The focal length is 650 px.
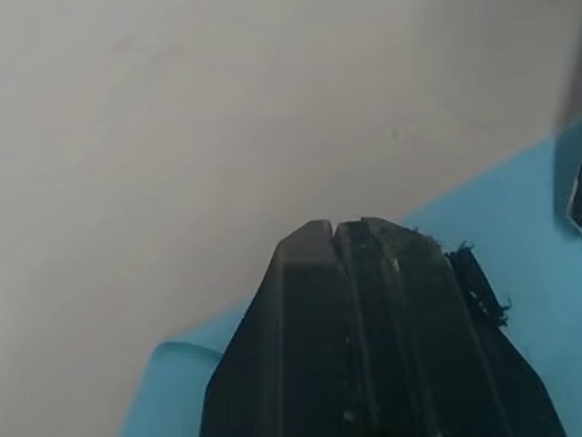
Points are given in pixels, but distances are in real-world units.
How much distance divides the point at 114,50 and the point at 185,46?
1.6 cm

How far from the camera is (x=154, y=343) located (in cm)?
9.9

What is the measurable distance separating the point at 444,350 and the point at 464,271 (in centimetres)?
2.0

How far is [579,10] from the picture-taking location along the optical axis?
117mm

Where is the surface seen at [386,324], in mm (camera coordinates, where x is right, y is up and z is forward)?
(10, -11, 66)

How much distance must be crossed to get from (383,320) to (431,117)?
57mm

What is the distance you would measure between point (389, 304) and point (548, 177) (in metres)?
0.047

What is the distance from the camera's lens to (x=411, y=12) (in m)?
0.126

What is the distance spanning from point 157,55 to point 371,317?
8.6cm

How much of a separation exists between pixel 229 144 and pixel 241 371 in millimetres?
58

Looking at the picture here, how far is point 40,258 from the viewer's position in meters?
0.112

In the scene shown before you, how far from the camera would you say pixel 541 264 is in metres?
0.093

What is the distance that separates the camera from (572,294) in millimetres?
90

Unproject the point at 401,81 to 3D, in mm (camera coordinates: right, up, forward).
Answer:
(20, 25, 119)

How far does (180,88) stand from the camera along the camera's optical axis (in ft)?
0.414

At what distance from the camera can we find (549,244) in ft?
0.308

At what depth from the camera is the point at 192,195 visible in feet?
0.371

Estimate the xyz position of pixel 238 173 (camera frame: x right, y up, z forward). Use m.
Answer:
(-0.009, 0.008, 0.114)
